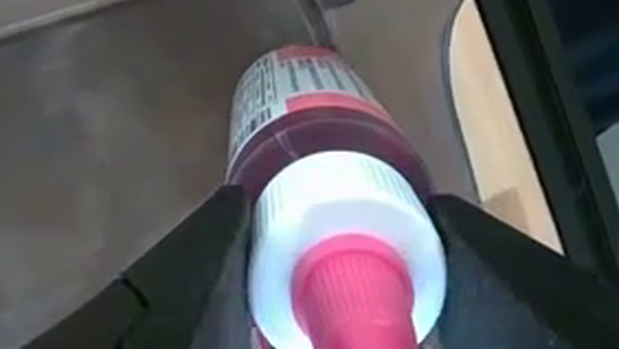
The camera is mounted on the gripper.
Q: Answer this for the image: point (187, 297) closer to the camera than point (29, 279)?
A: yes
Q: What's the additional depth of point (62, 187) compared with point (317, 222) in centimeters? Answer in a sentence.
A: Taking point (317, 222) as the reference, point (62, 187) is farther away by 9.3 cm.
Q: What is the distance between the camera and point (376, 286) in centimeters? Answer in a sentence.
A: Seen from the camera, point (376, 286) lies at a depth of 8.6 cm.
Q: How far is point (356, 174) from me, looking through this camera in centimeters? Tell me briefly.
A: The picture puts point (356, 174) at a depth of 9.5 cm.
Q: Work out how far point (187, 297) is from point (356, 174). [centimeters] Answer in a sentence.
A: The vector from point (187, 297) to point (356, 174) has a length of 3.2 cm.
